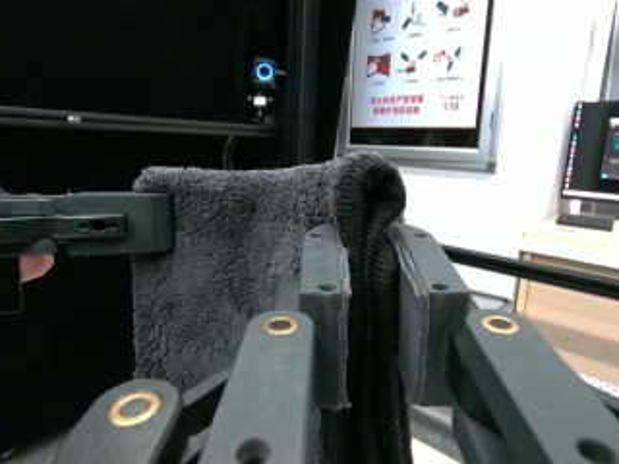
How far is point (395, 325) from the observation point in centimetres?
9.4

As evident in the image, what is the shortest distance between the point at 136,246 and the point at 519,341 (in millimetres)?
150

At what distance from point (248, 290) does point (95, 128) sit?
1.071 m

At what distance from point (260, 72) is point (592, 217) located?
4.066ft

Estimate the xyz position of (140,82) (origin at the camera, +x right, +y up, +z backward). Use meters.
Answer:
(-0.463, 0.412, -1.170)

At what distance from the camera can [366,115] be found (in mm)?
1591

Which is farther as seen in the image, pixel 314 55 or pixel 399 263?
pixel 314 55

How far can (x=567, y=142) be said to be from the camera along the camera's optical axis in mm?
1527

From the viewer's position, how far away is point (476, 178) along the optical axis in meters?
1.349

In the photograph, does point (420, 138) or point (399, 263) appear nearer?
point (399, 263)

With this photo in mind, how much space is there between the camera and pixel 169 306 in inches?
7.16

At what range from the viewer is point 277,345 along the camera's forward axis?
0.064 m

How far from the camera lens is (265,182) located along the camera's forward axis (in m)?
0.160

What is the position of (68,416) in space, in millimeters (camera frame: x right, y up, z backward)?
(-769, -592, -1373)

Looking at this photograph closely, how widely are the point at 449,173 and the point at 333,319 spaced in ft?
4.699

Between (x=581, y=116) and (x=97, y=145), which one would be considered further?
(x=581, y=116)

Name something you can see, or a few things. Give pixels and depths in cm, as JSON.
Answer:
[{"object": "wall poster", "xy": [418, 62], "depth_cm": 142.1}]

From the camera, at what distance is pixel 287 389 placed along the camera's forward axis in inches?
2.14
